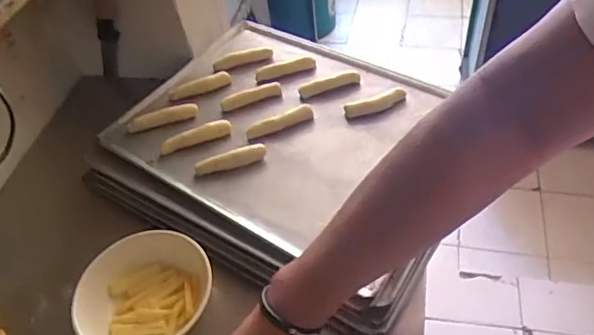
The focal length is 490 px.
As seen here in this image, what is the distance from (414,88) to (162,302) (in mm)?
425

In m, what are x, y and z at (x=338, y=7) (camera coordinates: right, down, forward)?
(0.236, -0.902, 2.791)

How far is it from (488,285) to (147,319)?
3.650 ft

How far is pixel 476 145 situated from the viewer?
1.139 ft

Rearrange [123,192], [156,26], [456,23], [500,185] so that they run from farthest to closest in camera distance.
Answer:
[456,23]
[156,26]
[123,192]
[500,185]

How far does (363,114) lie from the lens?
2.212 ft

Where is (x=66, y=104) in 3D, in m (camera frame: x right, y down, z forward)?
(-0.411, -0.112, 0.899)

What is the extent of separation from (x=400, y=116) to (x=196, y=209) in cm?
29.7

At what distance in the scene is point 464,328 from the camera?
132.9cm

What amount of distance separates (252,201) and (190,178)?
9.5 cm

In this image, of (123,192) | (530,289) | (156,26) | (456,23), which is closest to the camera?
(123,192)

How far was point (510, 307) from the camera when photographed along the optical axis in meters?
1.347

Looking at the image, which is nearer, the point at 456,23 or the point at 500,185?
the point at 500,185

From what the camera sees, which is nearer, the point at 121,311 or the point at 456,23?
the point at 121,311

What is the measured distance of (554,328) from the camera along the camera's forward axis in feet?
4.298

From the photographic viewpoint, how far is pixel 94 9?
2.480ft

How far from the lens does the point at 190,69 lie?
757mm

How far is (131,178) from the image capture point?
65.2 cm

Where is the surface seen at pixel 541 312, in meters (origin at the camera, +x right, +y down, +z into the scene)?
(0.674, 0.399, 1.337)

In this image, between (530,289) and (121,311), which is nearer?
(121,311)

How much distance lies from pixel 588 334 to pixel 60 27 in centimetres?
141.7

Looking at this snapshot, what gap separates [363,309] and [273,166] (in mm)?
217

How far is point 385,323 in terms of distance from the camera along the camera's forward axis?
0.507m
